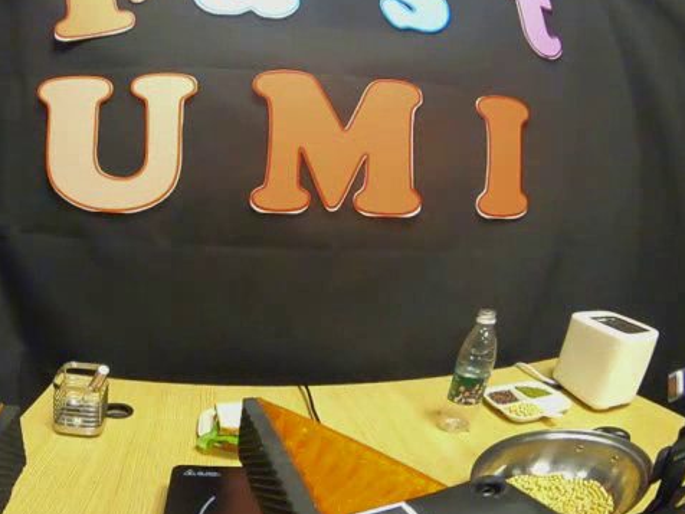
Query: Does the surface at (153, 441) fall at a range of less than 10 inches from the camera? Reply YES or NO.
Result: NO
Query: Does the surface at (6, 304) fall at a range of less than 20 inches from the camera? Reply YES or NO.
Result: NO
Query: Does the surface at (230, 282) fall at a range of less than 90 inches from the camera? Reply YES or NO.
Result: YES
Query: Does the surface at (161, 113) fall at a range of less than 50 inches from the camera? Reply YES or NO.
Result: YES
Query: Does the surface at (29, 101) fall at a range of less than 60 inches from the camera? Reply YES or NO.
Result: YES
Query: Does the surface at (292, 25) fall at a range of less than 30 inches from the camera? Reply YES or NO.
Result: NO
